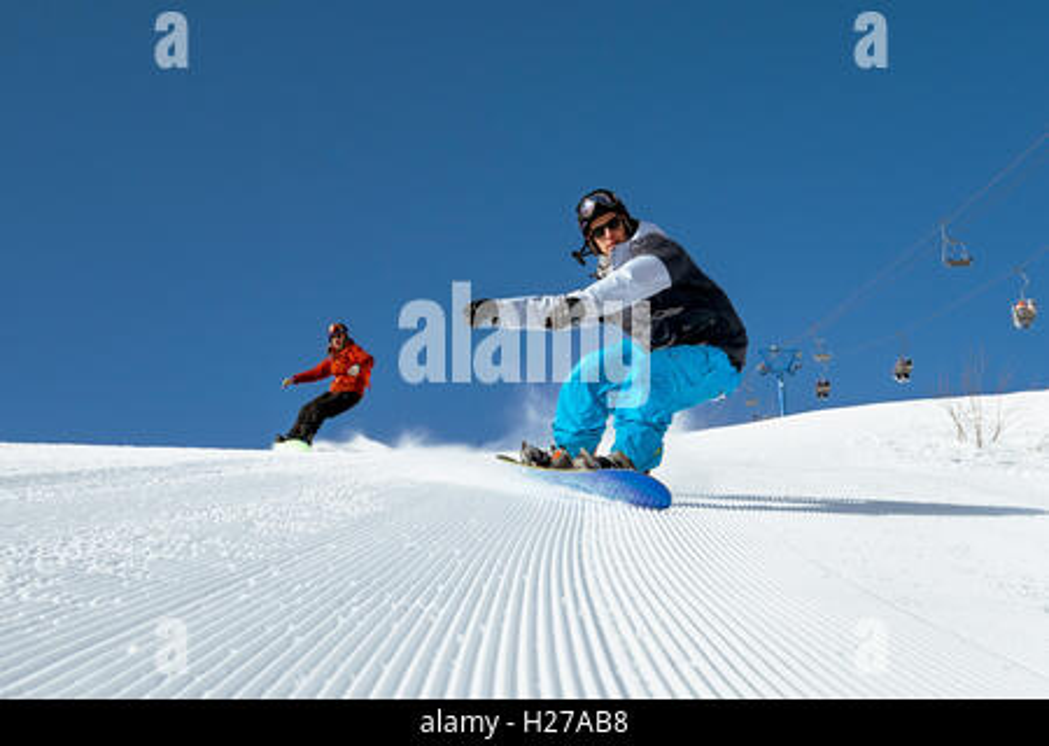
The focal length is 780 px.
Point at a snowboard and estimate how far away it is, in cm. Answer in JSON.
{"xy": [604, 483], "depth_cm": 274.8}
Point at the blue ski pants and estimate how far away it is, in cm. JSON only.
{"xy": [637, 395], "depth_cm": 306.5}
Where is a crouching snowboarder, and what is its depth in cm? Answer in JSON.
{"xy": [646, 355], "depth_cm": 304.5}
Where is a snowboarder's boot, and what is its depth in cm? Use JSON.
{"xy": [604, 460], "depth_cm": 294.8}
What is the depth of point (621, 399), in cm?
314.6
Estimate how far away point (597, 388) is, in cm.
316.8
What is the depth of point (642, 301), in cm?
302.6
